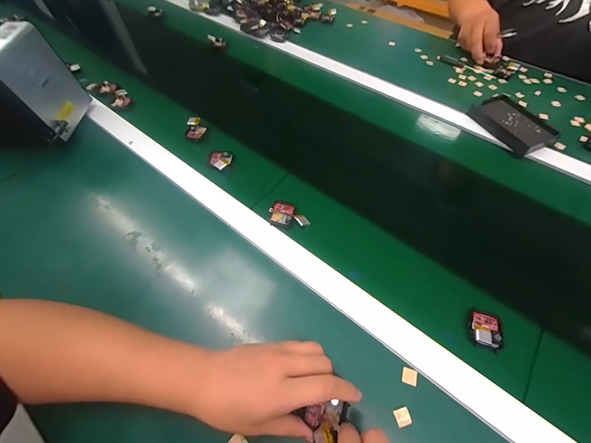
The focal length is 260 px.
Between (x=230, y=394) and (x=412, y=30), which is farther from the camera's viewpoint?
(x=412, y=30)

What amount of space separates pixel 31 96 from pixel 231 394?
1.747 ft

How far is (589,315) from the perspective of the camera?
687 mm

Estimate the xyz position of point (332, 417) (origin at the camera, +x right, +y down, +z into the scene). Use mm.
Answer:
(39, 205, 274)

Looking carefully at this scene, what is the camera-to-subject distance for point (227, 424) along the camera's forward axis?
0.23m

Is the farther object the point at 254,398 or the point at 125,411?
the point at 125,411

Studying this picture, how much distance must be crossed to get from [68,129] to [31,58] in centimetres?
11.0

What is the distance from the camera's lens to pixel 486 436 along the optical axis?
0.972 ft

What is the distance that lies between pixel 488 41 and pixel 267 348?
0.79 meters

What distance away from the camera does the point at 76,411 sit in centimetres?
26.6

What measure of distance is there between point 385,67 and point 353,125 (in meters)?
0.31

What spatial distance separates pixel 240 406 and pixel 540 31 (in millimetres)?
995

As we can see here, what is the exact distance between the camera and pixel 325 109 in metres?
0.91

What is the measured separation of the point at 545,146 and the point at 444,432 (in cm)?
52.4

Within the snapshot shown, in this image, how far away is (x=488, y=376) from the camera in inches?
11.96

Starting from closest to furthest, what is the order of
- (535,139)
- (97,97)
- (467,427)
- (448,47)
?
(467,427) < (535,139) < (97,97) < (448,47)

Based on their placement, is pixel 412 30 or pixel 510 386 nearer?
pixel 510 386

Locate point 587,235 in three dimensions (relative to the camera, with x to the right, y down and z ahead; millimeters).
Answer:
(796, 38, 716)

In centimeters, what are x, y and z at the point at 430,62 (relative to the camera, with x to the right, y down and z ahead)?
(33.1, -39.0, 64.2)

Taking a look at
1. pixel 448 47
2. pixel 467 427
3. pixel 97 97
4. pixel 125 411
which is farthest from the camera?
pixel 448 47

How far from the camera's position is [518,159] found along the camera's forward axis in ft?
1.59

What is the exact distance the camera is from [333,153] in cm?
100.2

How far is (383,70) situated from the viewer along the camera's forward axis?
25.48 inches
